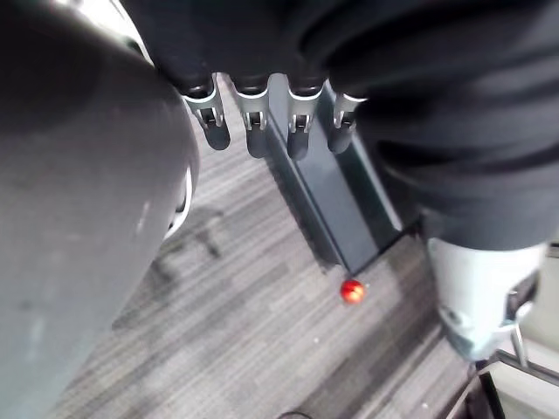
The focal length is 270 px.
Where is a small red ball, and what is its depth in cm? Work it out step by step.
Pixel: (352, 290)
Endpoints: (341, 291), (364, 291)
Span in pixels = 364 − 341 = 23 px
True span ≈ 6.1 cm
Depth = focal length × true span / span in pixels = 270 × 6.1 / 23 = 71.6 cm
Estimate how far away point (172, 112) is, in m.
0.105
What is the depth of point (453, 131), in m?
0.055
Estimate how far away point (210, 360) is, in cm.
59.4
